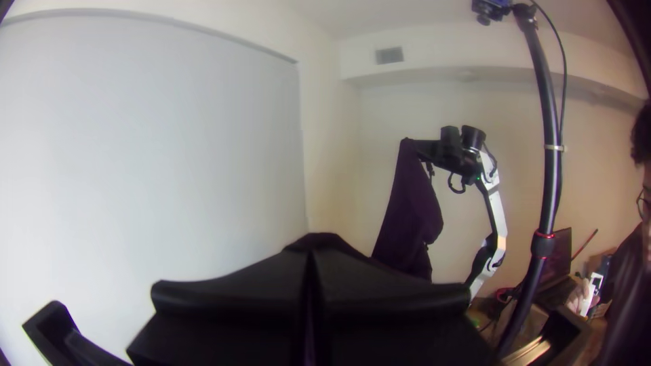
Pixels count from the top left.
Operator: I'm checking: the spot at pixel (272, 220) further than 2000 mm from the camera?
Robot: nope
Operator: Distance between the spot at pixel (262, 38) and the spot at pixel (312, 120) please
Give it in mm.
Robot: 609 mm
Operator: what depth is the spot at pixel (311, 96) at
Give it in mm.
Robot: 1435 mm
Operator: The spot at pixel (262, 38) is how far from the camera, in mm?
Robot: 1063 mm
